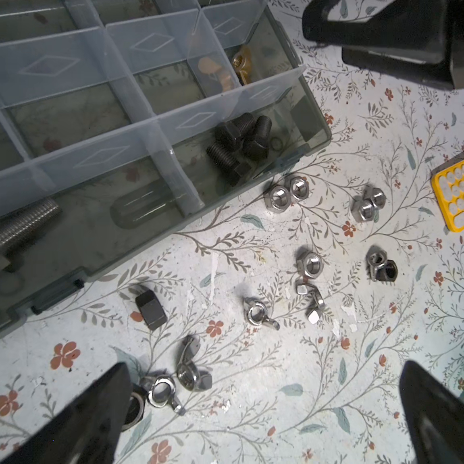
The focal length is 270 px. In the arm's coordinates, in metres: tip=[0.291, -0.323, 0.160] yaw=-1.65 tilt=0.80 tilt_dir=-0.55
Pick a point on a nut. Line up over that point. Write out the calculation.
Nut: at (276, 197)
Spot straight below the gripper: (186, 328)
Offset right in the image ~ 0.082 m
Offset up in the image ~ 0.114 m
Image right, in the arm's axes = (cos(yaw), sin(yaw)) = (cos(-1.65), sin(-1.65)) = (-0.079, -0.997)
Image up, in the arm's axes = (-sin(yaw), cos(yaw)) = (0.997, -0.079)
Move = offset right * image right + offset up * image up = 0.082 * (-0.079, -0.997) + 0.114 * (0.997, -0.079) = (0.107, -0.091) m
New position = tip + move = (0.291, -0.323) + (0.107, -0.091) = (0.398, -0.414) m
Distance to move = sqrt(0.107**2 + (-0.091)**2) = 0.140 m
Lined up before moving (within 0.02 m)? 0.140 >= 0.02, so no
